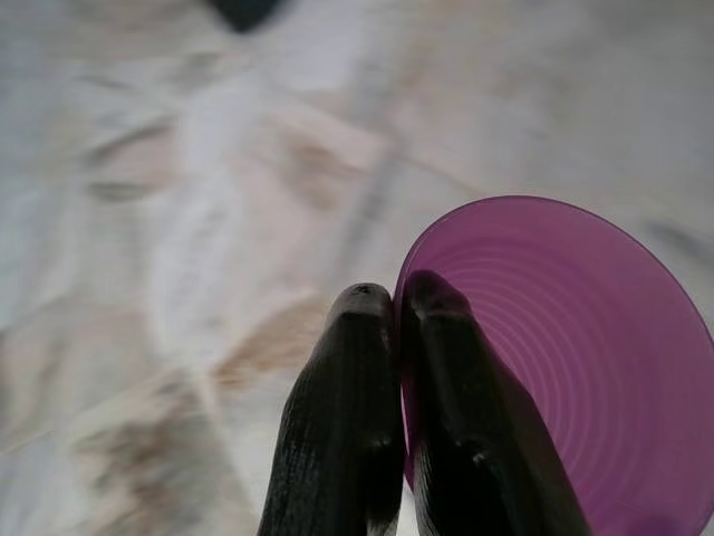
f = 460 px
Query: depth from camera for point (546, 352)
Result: 13.6 cm
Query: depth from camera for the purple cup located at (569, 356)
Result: 13.3 cm
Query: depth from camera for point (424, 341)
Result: 7.0 cm
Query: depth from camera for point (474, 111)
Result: 89.9 cm
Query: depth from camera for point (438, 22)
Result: 100.6 cm
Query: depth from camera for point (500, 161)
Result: 85.4 cm
